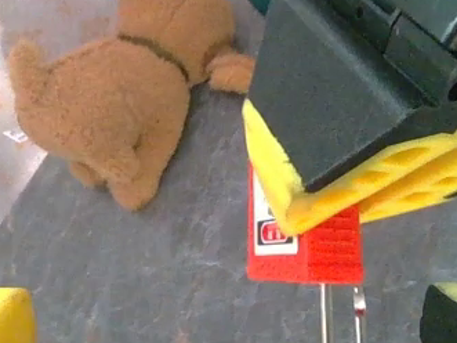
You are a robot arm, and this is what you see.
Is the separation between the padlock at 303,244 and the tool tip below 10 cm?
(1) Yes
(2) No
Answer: 1
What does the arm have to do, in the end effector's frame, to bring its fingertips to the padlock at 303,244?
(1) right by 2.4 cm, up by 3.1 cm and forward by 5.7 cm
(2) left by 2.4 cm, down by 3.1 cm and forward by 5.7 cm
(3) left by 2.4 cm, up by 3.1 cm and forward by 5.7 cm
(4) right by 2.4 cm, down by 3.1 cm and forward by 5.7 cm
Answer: 4
